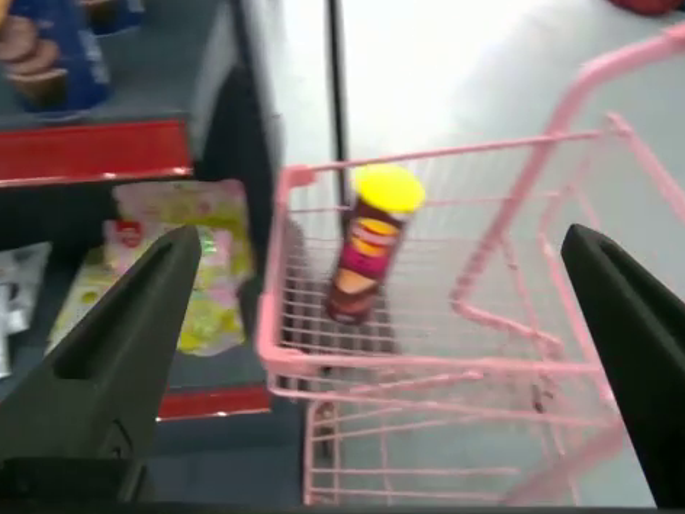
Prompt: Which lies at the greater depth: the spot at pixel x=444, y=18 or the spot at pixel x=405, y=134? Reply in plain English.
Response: The spot at pixel x=444, y=18.

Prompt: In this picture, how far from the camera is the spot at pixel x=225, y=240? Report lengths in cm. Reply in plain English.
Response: Maybe 59.3 cm.

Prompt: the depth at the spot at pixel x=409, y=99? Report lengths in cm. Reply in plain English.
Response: Estimated at 225.2 cm.

